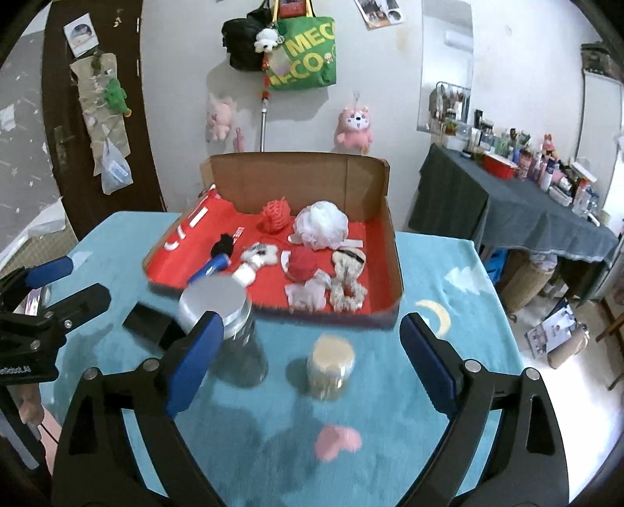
1. The surface at (351, 91) or the surface at (406, 273): which one is farther away from the camera?
the surface at (351, 91)
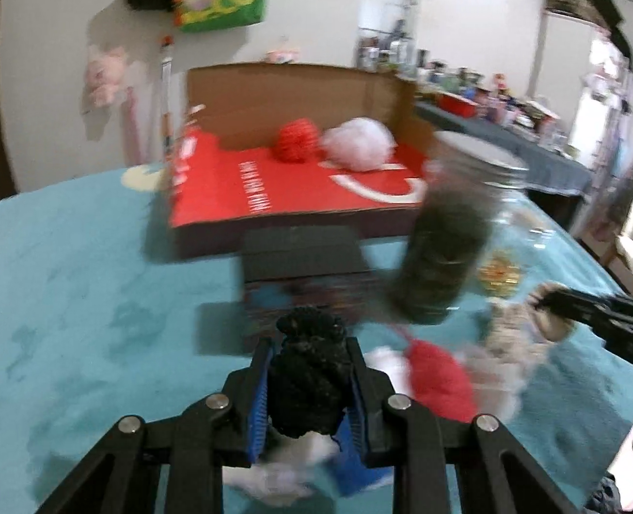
2. The surface at (442, 87) or the surface at (319, 108): which one is farther away from the camera?
the surface at (442, 87)
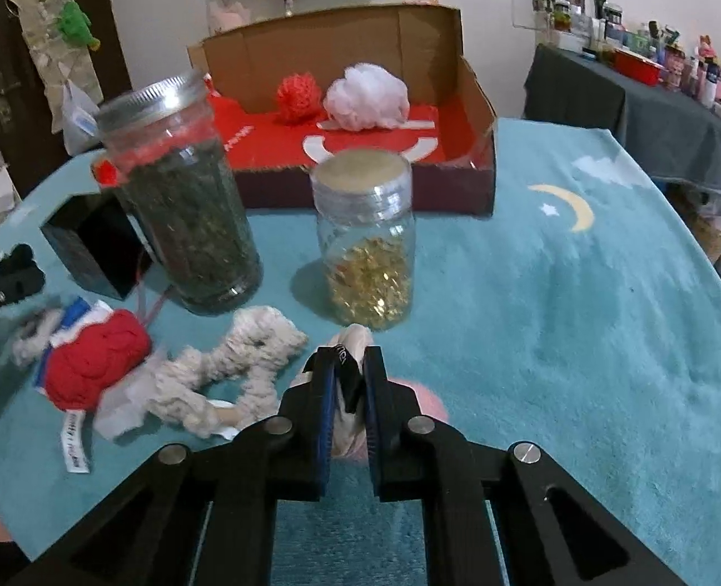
3. The surface at (81, 103) or the surface at (439, 169): which one is farther away from the camera?
the surface at (81, 103)
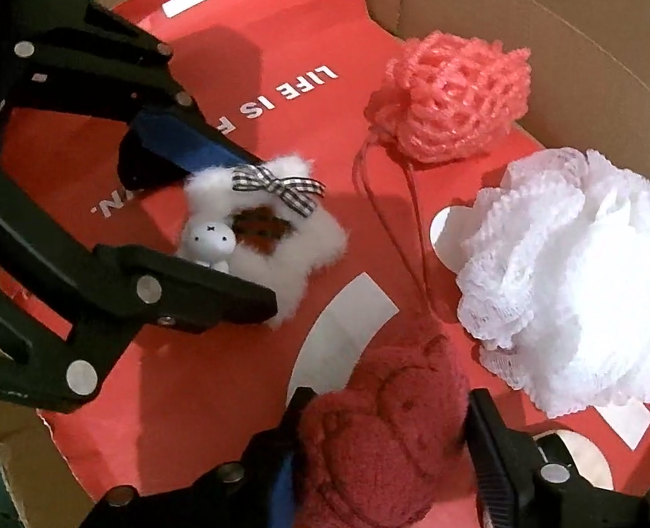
4. The surface at (471, 166) or the surface at (221, 308): which one is farther away from the camera?
the surface at (471, 166)
